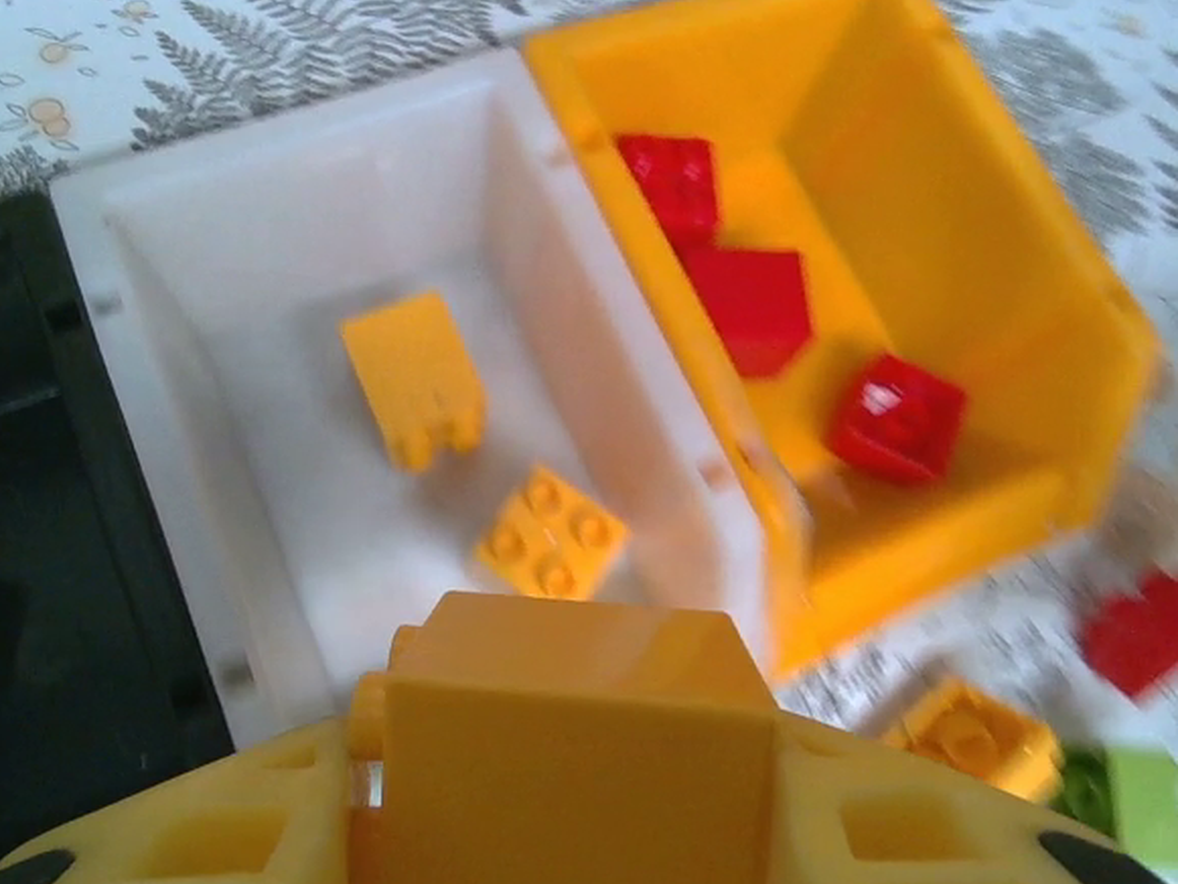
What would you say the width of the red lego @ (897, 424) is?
1.4 inches, roughly.
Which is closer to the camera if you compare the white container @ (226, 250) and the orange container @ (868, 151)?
The nearer one is the white container.
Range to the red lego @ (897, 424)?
Roughly 9.7 inches from the viewpoint.
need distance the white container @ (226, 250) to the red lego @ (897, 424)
My estimate is 8.1 inches.
